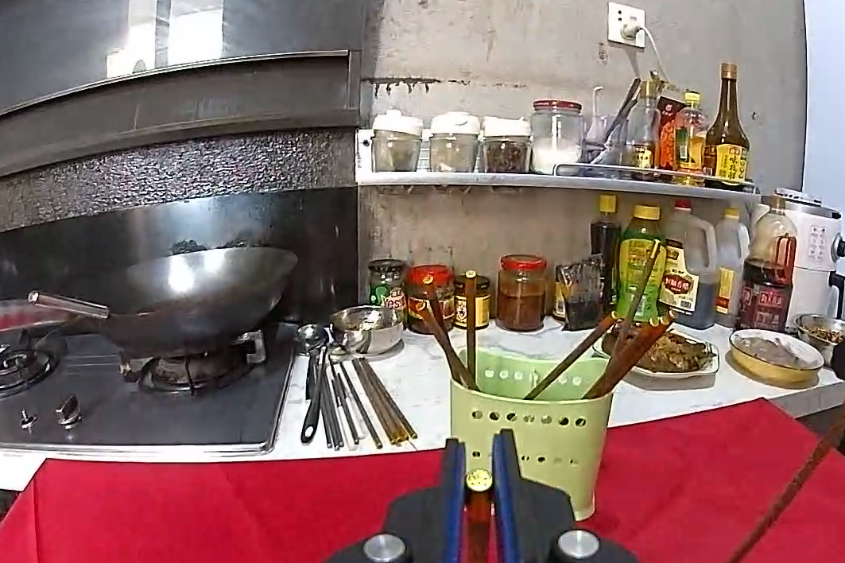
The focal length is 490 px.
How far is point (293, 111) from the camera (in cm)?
73.1
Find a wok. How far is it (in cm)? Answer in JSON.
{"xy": [184, 292], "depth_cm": 73.9}
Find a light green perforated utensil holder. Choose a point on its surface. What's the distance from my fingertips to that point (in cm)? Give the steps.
Where the fingertips would meet: at (471, 462), depth ≈ 13.1 cm
Light green perforated utensil holder: at (560, 432), depth ≈ 40.0 cm
Forward = object depth − fingertip depth = 40.0 − 13.1 = 26.9 cm
Right of the fingertips ≈ 7.3 cm
Down from the fingertips ≈ 4.7 cm
Total distance = √(forward² + right² + down²) = √(26.9² + 7.3² + 4.7²) = 28.3 cm
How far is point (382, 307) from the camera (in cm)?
84.1
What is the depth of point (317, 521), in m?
0.414
